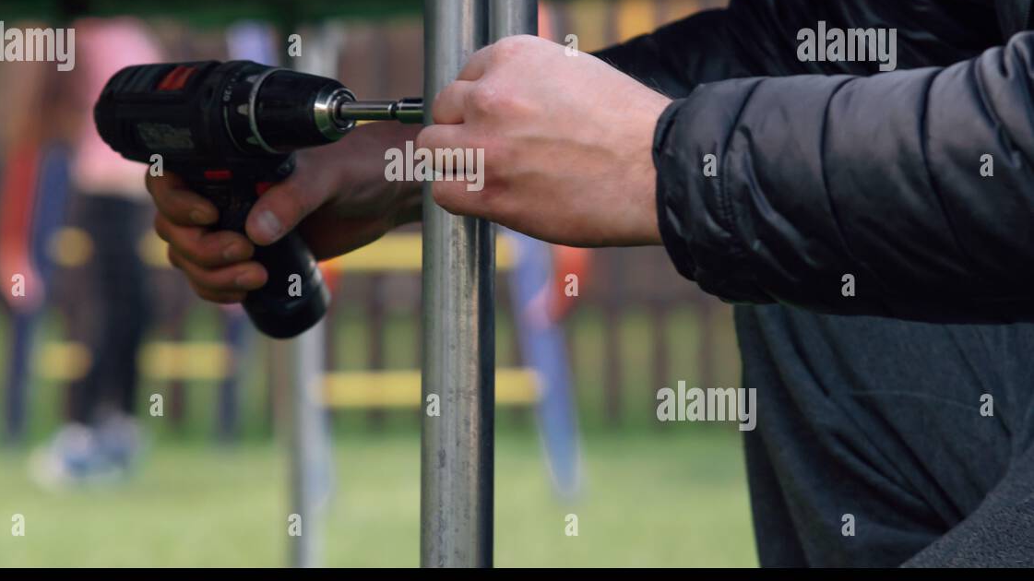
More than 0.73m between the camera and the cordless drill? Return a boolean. True
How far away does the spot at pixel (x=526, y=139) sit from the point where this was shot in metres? 1.46m.
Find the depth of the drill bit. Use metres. 1.61m.
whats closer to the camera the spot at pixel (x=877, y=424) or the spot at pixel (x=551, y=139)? The spot at pixel (x=551, y=139).
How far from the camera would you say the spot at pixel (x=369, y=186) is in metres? 1.83m.
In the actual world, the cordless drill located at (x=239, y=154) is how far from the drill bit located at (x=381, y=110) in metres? 0.15m.
